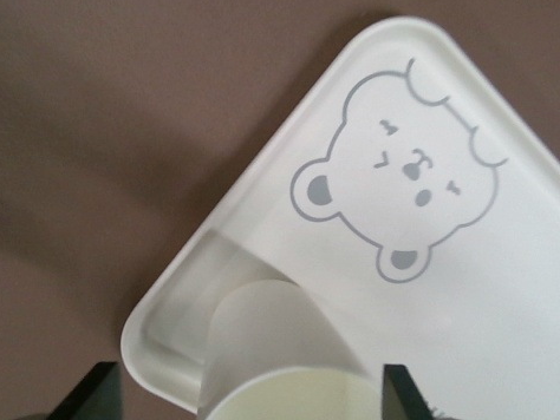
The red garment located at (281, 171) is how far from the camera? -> This image doesn't seem to have a red garment in it.
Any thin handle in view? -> no
tray visible? -> yes
